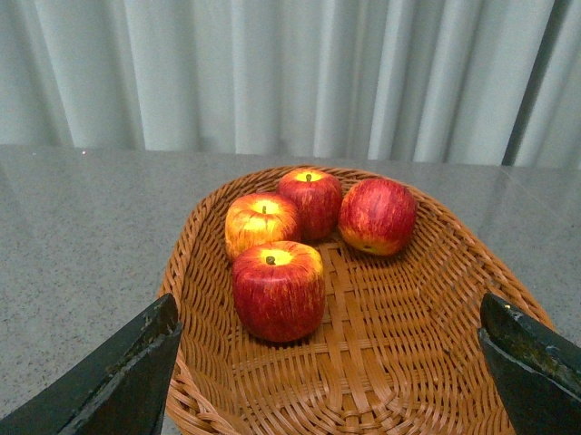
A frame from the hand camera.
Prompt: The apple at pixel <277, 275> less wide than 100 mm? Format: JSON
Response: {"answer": true}

